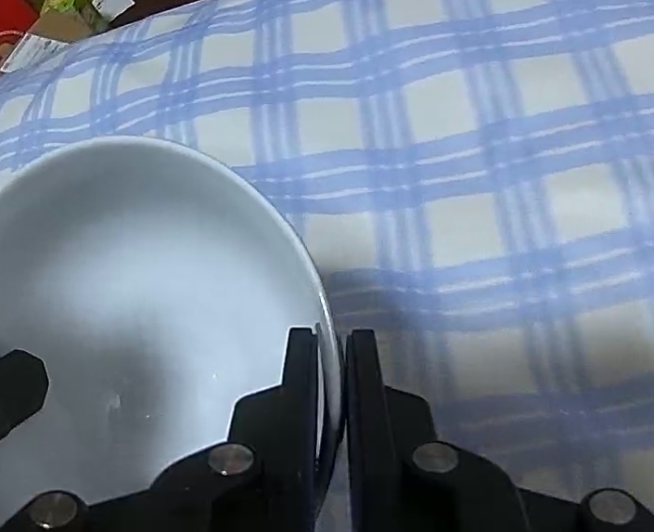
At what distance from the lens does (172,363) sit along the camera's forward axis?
159mm

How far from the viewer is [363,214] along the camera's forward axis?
233 mm

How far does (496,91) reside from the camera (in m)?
0.23

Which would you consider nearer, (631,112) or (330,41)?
(631,112)

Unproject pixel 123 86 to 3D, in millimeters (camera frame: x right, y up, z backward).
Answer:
(-111, 95, -287)

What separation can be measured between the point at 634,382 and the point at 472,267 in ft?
0.25

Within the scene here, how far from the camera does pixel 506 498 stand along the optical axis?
7.2cm

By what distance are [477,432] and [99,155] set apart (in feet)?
0.47

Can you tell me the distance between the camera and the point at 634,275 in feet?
0.63

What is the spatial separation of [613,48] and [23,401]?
262 mm

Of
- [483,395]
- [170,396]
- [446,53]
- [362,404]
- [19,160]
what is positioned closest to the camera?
[362,404]

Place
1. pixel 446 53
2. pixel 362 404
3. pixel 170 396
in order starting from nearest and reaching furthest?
1. pixel 362 404
2. pixel 170 396
3. pixel 446 53

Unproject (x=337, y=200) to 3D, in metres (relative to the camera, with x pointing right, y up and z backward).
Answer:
(0.004, 0.027, -0.237)

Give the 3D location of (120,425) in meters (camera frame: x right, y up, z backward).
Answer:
(-0.061, -0.049, -0.159)

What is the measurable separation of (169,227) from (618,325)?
0.516ft

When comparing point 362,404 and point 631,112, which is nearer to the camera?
point 362,404

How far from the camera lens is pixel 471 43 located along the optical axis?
0.24 m

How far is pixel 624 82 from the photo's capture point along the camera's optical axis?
8.41 inches

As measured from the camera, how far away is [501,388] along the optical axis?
18.8cm

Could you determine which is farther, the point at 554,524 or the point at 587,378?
the point at 587,378

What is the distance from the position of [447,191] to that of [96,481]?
168 millimetres

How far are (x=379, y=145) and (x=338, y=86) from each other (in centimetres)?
3.8

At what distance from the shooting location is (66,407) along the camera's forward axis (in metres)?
0.15
